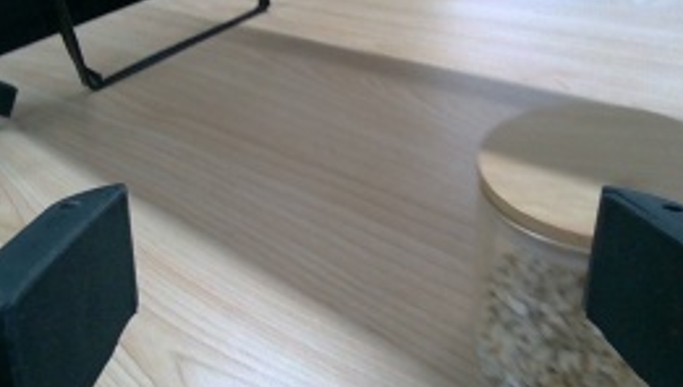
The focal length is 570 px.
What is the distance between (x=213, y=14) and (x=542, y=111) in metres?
0.44

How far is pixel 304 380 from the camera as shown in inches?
8.29

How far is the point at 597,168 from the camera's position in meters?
0.16

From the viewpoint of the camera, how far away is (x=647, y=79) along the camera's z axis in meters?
0.37

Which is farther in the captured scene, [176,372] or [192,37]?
[192,37]

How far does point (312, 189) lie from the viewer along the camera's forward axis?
30.6 cm

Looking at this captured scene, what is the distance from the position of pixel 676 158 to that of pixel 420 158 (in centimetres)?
16.7

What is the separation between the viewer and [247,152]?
0.34 metres

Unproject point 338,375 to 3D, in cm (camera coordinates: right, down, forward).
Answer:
(-0.1, 6.7, 21.1)

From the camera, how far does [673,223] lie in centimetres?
8.6

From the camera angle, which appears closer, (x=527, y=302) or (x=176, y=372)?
(x=527, y=302)

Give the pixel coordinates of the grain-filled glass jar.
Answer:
[558, 302]

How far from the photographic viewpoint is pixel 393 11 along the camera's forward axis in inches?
19.94

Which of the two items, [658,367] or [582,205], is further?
[582,205]

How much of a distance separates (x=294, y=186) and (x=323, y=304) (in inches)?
3.45

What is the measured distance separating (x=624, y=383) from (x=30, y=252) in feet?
0.54

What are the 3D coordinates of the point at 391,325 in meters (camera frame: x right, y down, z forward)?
(0.019, 0.052, 0.228)

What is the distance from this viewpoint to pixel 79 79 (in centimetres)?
45.7

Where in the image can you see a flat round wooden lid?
(611, 168)
